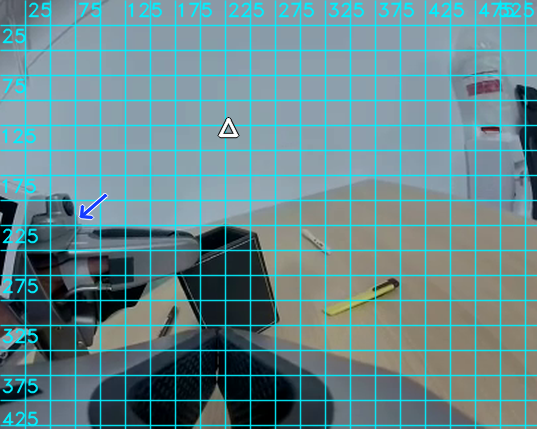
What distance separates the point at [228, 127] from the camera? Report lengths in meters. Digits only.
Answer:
0.799
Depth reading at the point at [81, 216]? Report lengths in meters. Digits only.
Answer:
0.814
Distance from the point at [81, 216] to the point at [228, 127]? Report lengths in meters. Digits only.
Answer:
0.950
